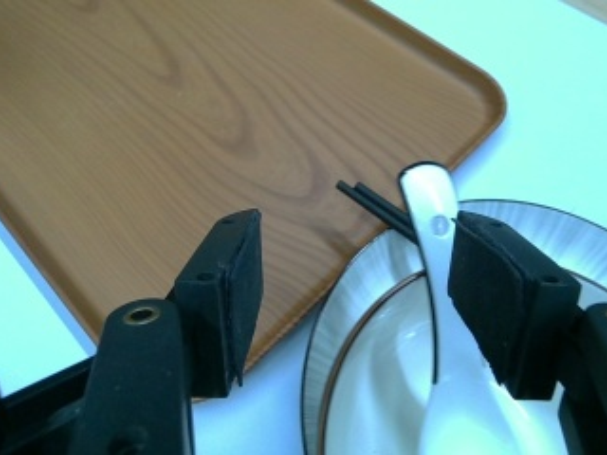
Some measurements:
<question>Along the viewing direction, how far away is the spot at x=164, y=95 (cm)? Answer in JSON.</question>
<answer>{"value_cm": 25.9}</answer>
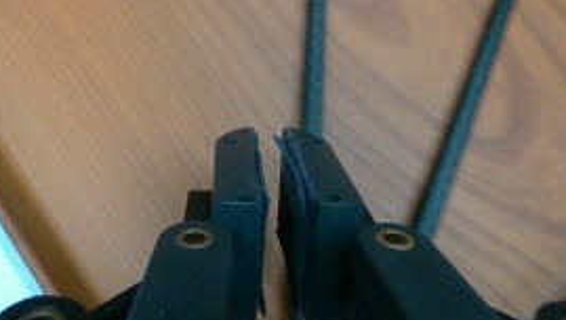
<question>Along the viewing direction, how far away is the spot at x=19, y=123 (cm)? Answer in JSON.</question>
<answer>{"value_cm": 11.8}</answer>
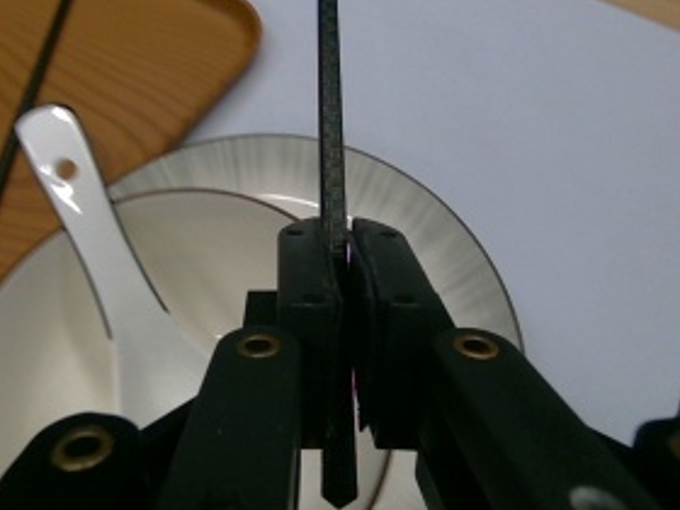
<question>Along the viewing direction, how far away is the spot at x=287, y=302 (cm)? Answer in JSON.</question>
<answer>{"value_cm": 7.8}</answer>
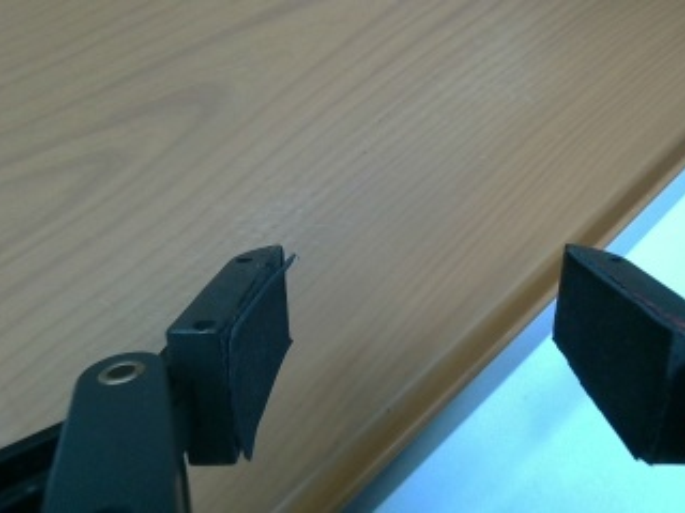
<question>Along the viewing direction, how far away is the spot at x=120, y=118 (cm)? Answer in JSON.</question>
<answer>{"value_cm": 15.8}</answer>
